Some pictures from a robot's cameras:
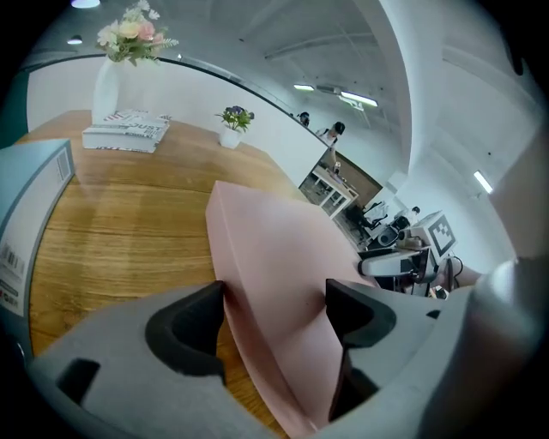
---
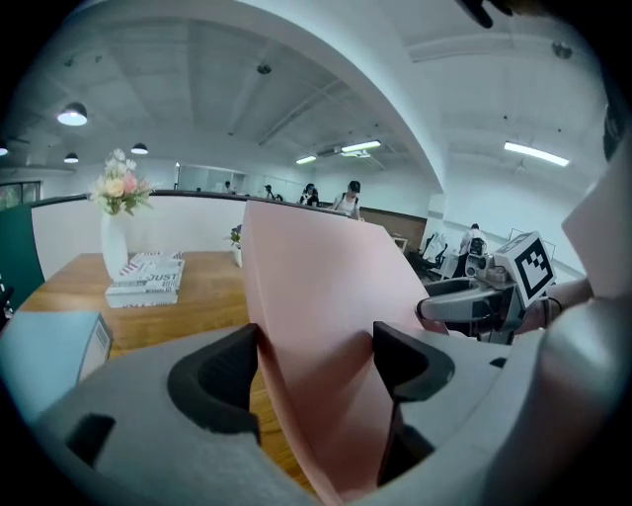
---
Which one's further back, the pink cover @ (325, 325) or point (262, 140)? point (262, 140)
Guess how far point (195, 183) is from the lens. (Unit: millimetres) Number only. 3986
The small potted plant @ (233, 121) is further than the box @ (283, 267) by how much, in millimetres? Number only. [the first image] 264
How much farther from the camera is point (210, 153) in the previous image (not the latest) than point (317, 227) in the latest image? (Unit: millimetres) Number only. 168
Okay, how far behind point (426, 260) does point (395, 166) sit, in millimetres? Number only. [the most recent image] 987
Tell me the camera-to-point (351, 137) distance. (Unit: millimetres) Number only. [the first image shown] 3641
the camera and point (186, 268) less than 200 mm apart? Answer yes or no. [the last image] no
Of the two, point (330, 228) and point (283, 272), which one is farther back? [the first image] point (330, 228)
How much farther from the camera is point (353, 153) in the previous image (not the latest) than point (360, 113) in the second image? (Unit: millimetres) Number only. 1105
